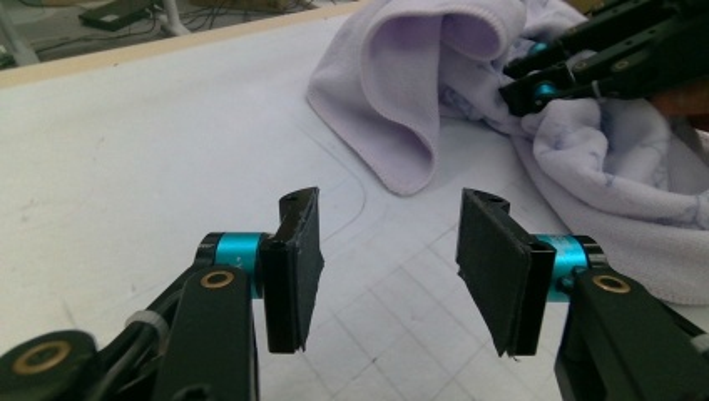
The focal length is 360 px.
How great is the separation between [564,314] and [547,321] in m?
0.010

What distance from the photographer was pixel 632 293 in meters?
0.066

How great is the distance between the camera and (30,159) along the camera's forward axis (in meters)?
0.198

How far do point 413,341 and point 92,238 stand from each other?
152mm

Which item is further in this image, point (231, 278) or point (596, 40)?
point (596, 40)

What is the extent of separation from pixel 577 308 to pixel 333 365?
0.095 m

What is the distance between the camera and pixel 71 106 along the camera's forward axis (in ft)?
0.772

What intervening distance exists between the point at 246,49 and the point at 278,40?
33 millimetres

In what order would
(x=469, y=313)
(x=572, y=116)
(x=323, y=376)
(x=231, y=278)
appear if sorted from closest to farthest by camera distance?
(x=231, y=278), (x=323, y=376), (x=469, y=313), (x=572, y=116)

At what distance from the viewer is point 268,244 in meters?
0.076

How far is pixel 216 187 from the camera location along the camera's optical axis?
19.6 centimetres

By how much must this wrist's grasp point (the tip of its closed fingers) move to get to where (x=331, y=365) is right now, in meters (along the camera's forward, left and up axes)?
(0.024, 0.018, -0.055)

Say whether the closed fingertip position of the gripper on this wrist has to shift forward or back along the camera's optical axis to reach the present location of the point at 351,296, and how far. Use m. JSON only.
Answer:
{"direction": "forward", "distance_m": 0.044}

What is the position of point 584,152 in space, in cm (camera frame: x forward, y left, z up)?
(18.5, -11.8, 2.5)

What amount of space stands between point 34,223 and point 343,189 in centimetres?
14.9

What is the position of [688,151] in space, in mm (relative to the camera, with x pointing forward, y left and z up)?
(194, -179, 27)

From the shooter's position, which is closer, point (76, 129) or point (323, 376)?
point (323, 376)

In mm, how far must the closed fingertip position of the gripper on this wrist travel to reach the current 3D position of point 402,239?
71

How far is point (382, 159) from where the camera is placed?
0.225 metres

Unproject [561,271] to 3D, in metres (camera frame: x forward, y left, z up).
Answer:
(0.076, -0.043, -0.015)

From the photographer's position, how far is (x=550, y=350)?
14.9 centimetres

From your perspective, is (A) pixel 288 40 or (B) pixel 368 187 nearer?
(B) pixel 368 187

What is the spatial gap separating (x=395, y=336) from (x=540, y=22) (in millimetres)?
237

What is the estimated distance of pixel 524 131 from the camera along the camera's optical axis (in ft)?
0.770

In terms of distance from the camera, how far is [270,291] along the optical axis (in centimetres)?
7.6

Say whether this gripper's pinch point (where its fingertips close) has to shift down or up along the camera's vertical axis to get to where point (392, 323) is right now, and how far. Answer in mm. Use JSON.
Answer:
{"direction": "down", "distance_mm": 44}

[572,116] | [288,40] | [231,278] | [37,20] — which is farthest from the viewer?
[37,20]
